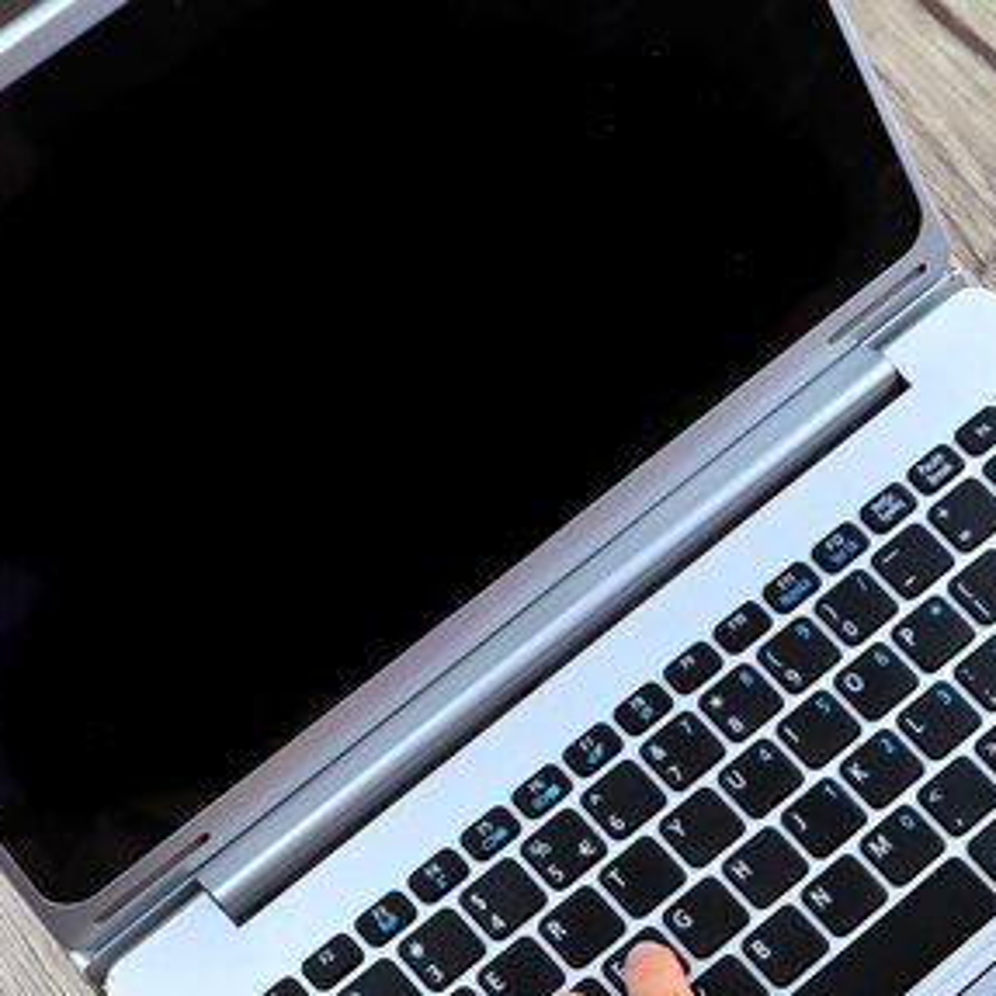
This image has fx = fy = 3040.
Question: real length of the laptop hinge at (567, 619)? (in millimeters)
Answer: around 214 mm

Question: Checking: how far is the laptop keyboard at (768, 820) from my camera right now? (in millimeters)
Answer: About 666 mm.

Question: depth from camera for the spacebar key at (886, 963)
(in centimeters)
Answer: Estimated at 66.3 cm.

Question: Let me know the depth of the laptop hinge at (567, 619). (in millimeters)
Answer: The camera is 678 mm from the laptop hinge at (567, 619).

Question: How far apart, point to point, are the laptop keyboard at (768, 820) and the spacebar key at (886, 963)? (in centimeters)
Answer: It's about 4.0 cm.

